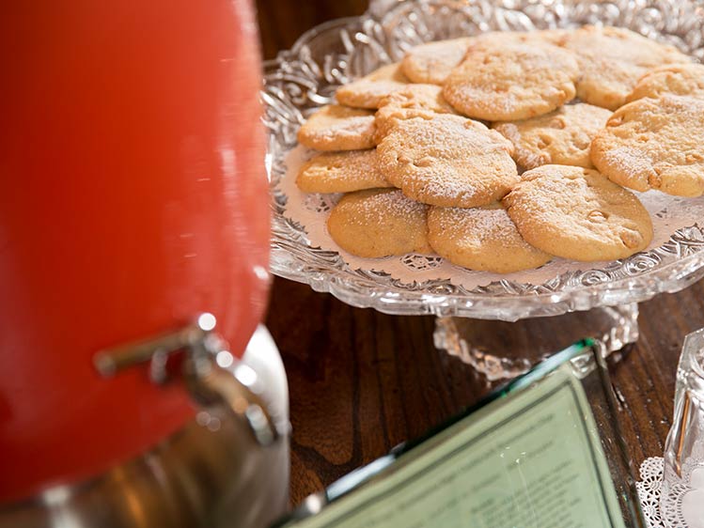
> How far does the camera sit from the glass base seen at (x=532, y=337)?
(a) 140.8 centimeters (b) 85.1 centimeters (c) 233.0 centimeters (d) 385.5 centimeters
b
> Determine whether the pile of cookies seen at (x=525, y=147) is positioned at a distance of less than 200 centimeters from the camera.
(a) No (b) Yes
b
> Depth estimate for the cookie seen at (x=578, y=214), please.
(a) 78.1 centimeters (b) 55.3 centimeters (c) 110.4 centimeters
a
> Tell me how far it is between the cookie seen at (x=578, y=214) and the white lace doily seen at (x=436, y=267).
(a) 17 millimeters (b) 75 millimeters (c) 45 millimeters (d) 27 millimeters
b
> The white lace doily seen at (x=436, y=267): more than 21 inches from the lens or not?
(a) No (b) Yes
b
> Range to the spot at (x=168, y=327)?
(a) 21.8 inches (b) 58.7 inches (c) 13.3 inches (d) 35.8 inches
a
